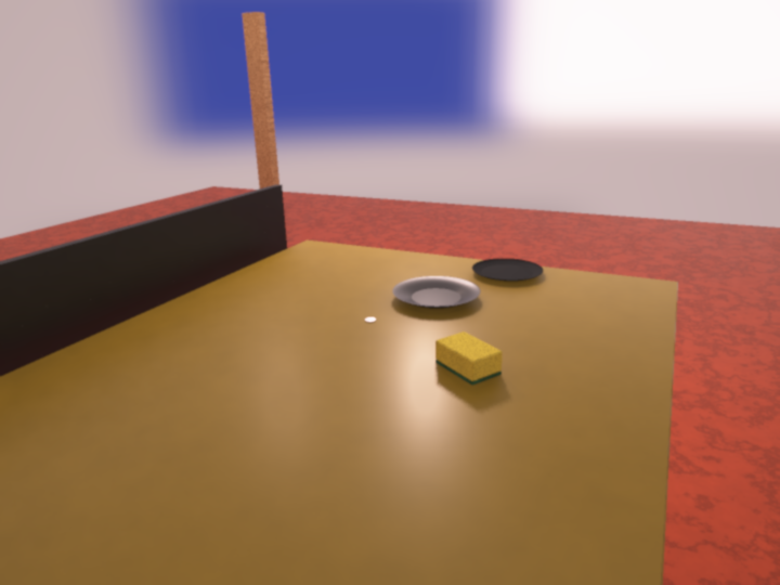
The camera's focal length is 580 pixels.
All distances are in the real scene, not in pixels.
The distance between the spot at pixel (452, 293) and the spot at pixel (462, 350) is 34 cm.
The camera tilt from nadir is 70 deg.
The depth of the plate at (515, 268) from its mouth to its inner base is 1 cm.
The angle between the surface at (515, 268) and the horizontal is 2 deg.
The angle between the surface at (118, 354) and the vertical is 90 deg.
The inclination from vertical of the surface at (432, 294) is 90 deg.
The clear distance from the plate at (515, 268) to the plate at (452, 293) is 6 cm.
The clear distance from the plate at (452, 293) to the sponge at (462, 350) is 16 cm.
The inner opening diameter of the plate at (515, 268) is 16 cm.
